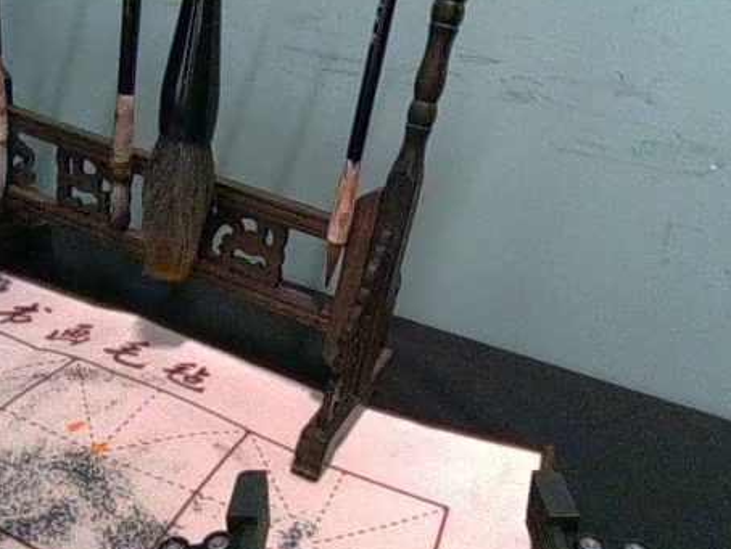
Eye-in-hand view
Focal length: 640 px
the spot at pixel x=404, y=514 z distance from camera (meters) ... 0.275
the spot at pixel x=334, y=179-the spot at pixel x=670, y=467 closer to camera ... spot at pixel x=670, y=467
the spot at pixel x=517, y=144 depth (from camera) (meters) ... 0.389
